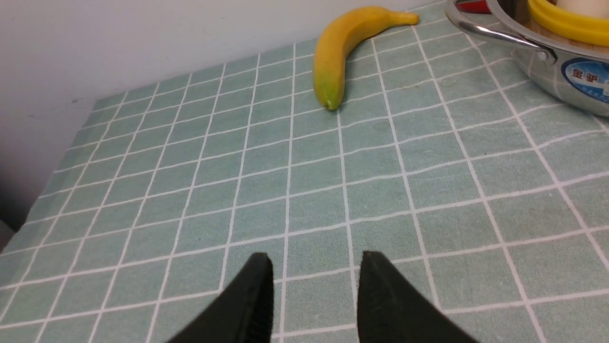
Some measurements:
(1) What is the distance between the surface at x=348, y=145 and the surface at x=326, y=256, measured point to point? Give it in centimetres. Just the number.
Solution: 11.5
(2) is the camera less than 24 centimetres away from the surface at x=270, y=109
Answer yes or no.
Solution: no
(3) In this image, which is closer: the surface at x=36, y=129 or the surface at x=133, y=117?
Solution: surface at x=133, y=117
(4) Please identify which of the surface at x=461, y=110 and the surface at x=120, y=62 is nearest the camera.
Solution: surface at x=461, y=110
